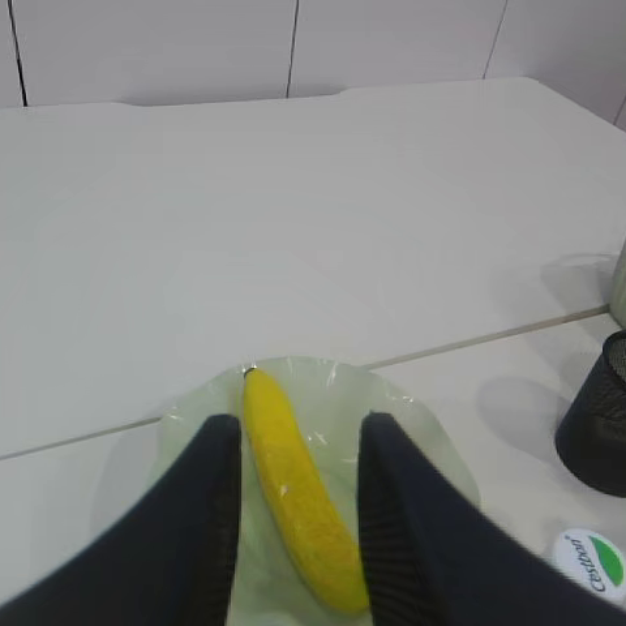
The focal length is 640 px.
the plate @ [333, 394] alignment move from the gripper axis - 29 millimetres to the right, 182 millimetres down
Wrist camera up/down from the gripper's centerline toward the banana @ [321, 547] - down
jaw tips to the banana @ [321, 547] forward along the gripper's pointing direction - 215 millimetres
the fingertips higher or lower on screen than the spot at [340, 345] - lower
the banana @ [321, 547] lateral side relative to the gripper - right
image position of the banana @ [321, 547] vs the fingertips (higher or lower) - lower
